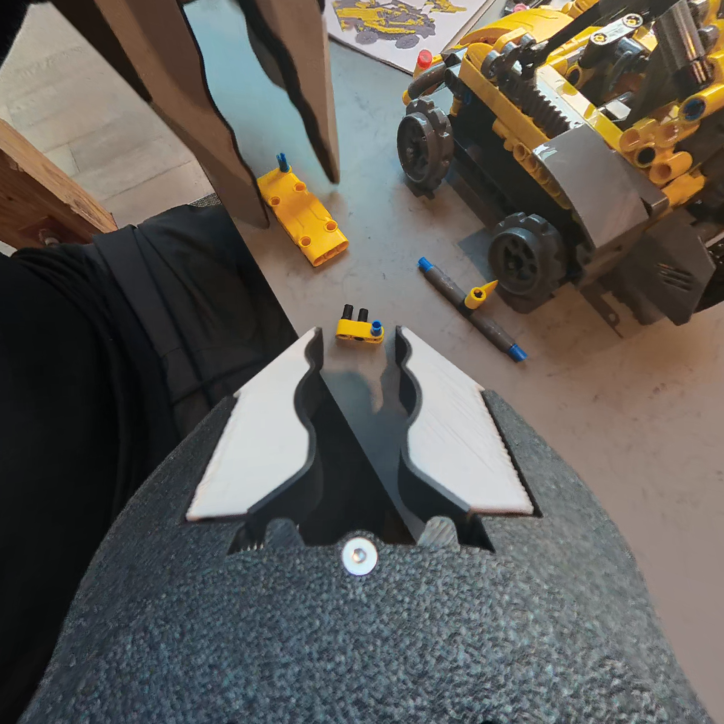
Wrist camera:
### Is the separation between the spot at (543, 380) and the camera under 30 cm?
yes

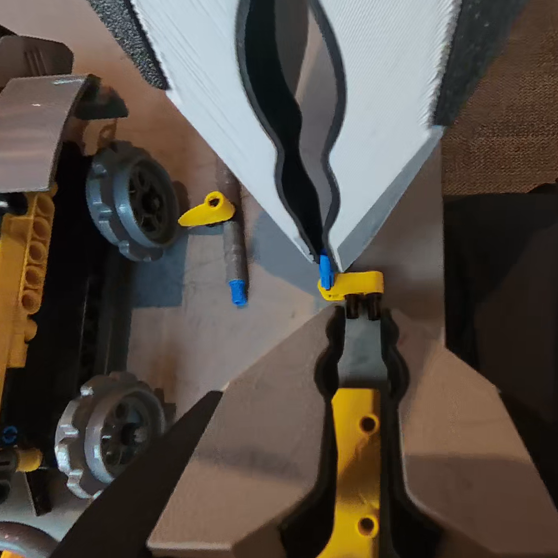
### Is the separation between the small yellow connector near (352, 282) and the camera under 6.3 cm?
no

